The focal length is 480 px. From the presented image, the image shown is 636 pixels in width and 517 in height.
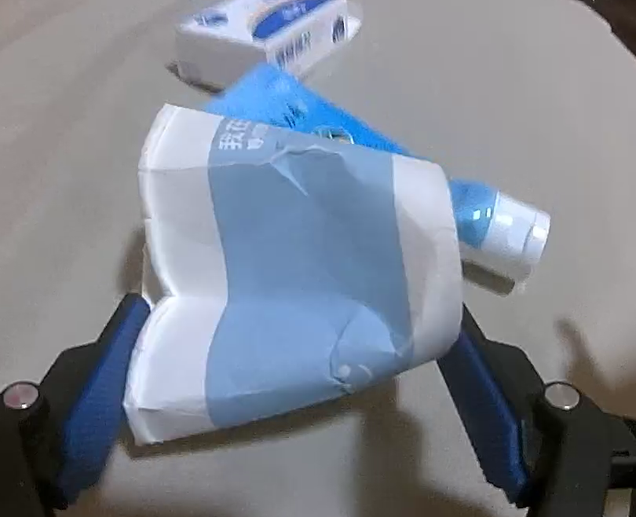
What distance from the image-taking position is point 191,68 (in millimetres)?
230

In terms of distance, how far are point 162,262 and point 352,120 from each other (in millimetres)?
113

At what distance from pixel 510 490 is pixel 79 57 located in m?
0.294

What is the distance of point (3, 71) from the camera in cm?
23.2

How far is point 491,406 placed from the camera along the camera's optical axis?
0.083 meters

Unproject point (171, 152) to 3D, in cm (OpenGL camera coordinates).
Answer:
(-3.5, 2.5, -10.9)

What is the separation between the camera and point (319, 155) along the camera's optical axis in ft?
0.338

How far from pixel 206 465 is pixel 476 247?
0.111 m

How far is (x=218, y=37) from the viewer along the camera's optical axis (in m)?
0.212

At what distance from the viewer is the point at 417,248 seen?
0.099 m

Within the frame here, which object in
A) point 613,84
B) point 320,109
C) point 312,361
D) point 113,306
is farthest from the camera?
point 613,84

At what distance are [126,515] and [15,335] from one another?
0.226ft

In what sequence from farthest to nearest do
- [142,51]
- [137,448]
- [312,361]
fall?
[142,51] > [137,448] > [312,361]

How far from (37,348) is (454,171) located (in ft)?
0.601

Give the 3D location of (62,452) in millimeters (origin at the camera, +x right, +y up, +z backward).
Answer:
(-40, -33, -67)

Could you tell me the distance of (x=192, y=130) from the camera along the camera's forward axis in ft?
0.365

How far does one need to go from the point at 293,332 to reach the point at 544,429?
54 millimetres

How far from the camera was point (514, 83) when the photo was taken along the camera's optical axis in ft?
0.916

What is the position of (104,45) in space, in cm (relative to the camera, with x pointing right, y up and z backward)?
(-13.3, 12.8, -25.7)

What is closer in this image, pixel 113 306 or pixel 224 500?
pixel 224 500

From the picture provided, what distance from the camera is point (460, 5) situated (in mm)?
363

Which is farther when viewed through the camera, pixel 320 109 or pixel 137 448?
pixel 320 109
